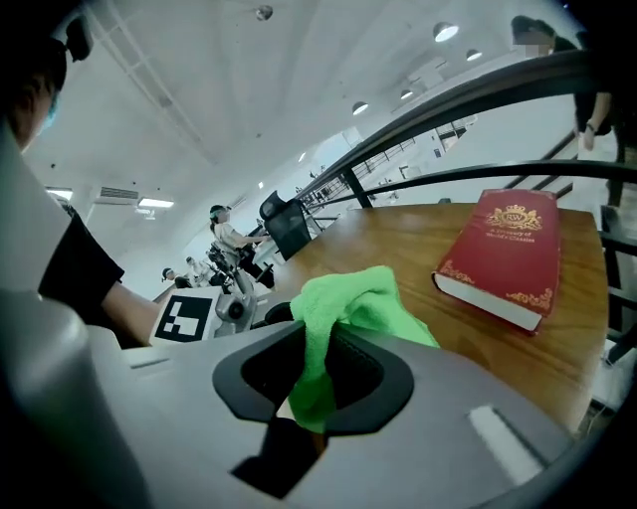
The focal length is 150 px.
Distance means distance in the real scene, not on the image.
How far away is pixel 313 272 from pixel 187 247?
5557mm

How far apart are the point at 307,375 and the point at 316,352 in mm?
21

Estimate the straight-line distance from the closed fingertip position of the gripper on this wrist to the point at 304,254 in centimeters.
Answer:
65.0

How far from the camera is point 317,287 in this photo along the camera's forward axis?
0.106 metres

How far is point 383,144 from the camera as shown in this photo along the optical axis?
18.58 inches

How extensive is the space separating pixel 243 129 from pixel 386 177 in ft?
15.790

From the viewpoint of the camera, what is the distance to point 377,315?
102 mm

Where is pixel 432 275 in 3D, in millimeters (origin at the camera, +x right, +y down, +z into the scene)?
(176, 44, 200)

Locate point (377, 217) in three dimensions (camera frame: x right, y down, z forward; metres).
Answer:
(0.235, -0.124, 0.581)

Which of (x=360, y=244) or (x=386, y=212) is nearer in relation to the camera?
(x=360, y=244)

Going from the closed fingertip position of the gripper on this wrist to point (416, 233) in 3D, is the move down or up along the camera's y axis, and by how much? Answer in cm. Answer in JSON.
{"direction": "up", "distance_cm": 9.2}

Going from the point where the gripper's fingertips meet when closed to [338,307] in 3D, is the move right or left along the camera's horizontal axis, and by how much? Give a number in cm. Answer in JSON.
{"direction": "right", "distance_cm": 2.0}

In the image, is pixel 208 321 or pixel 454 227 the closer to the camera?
pixel 208 321

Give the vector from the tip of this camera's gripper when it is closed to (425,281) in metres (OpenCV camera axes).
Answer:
(0.202, 0.010, 0.133)

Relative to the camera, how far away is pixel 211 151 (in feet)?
9.472

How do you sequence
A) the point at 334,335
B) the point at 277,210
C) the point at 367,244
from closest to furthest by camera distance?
the point at 334,335, the point at 367,244, the point at 277,210

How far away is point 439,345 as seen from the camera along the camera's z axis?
147mm

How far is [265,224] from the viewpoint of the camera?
1415 mm

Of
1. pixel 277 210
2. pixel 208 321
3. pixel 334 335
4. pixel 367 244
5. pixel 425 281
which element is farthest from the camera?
pixel 277 210

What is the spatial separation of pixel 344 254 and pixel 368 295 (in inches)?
16.06

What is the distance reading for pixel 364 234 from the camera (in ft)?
1.745

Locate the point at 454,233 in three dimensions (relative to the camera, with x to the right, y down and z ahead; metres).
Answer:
(0.299, -0.033, 0.267)

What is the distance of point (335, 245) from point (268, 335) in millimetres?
547

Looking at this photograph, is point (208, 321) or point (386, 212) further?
point (386, 212)

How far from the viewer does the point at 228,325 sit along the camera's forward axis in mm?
124

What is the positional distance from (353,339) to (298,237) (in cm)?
122.3

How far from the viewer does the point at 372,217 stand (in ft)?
2.009
